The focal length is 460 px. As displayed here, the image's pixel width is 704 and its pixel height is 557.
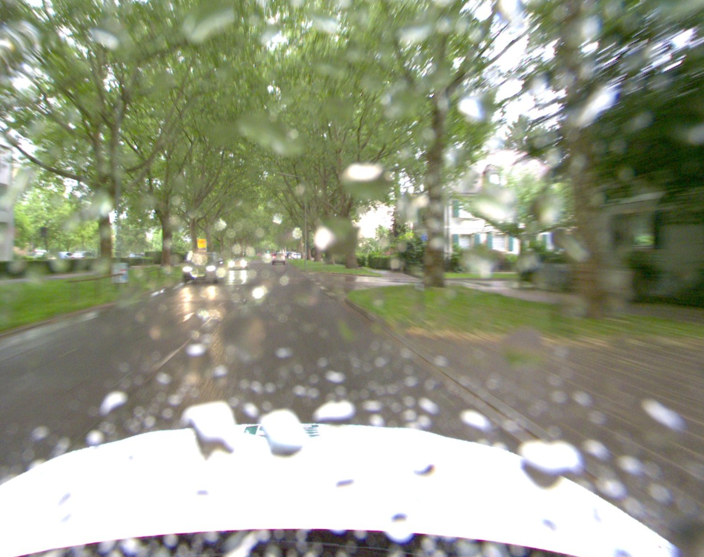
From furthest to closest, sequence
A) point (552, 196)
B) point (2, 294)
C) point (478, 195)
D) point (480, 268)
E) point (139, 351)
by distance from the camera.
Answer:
point (478, 195)
point (480, 268)
point (552, 196)
point (2, 294)
point (139, 351)

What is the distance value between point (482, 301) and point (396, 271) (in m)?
24.2

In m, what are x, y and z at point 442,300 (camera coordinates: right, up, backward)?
(2.35, -0.57, -13.30)

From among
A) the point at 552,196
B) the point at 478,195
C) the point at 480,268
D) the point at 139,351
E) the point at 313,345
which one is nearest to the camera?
the point at 139,351

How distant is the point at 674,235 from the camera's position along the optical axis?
18818 mm

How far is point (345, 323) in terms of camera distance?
9.86 meters

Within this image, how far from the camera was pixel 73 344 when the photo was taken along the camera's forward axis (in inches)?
277

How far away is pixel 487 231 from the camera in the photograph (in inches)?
1447

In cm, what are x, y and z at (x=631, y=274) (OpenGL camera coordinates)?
(819, 19, -1547)

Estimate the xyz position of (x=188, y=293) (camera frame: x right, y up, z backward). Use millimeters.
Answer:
(-6273, -567, -16640)

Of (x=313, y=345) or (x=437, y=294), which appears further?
(x=437, y=294)

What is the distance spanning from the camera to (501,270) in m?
40.1

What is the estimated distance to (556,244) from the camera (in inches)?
1728

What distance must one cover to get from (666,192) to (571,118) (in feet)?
24.8

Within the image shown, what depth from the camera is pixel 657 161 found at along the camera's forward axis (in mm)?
12760

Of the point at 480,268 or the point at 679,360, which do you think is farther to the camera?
the point at 480,268

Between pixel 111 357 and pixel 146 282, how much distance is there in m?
15.6

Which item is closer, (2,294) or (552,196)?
(2,294)

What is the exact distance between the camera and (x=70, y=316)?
1036 cm

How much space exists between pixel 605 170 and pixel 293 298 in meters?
10.6

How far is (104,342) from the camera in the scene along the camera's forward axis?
23.9ft

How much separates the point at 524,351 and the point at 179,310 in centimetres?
819

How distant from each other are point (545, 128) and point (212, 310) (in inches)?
375
